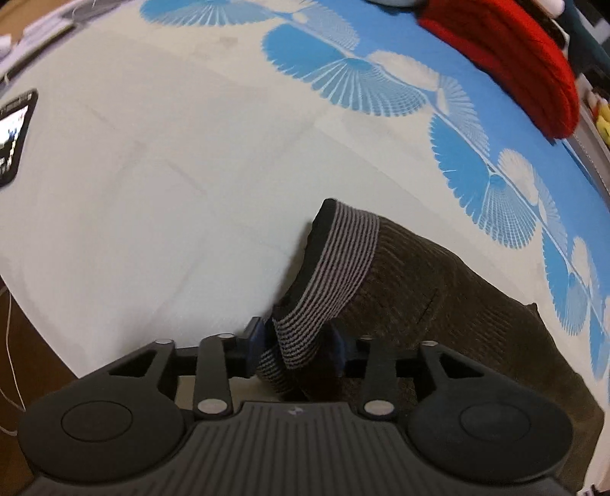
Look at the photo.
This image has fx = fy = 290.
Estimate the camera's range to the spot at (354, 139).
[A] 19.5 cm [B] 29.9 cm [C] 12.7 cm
B
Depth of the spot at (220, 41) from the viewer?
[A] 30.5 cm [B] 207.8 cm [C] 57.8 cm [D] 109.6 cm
A
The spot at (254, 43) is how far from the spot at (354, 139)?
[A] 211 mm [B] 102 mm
A
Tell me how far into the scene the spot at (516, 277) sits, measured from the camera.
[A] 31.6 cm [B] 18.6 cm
A
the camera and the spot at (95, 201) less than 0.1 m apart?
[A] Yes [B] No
B
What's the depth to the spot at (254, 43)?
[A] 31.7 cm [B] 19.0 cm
A
